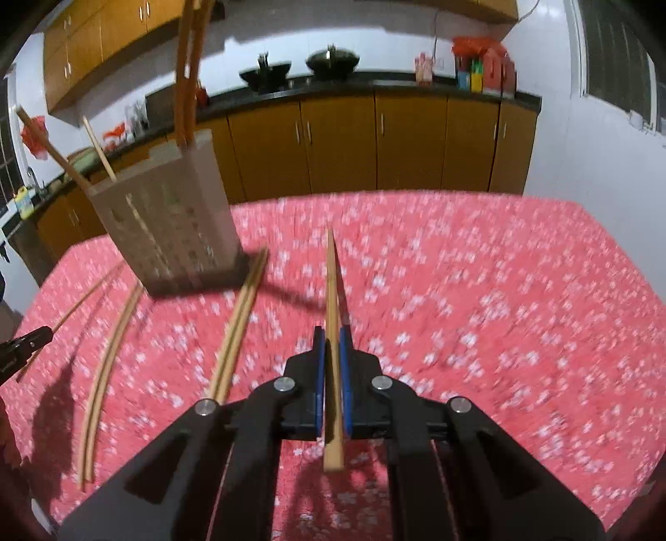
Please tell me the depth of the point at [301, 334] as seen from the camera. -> 202 mm
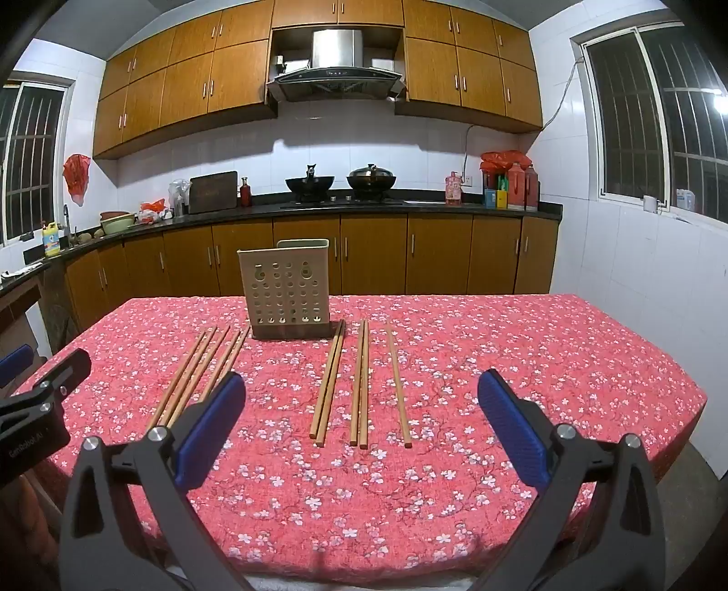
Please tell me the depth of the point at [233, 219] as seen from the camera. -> 1446 mm
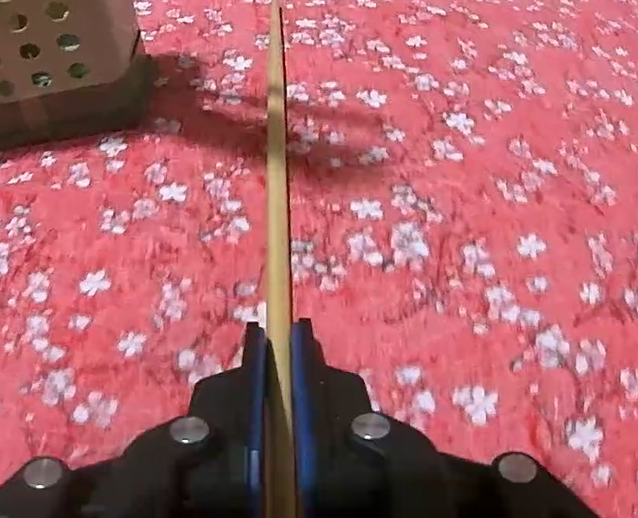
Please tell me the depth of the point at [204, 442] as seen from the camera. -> 76 mm
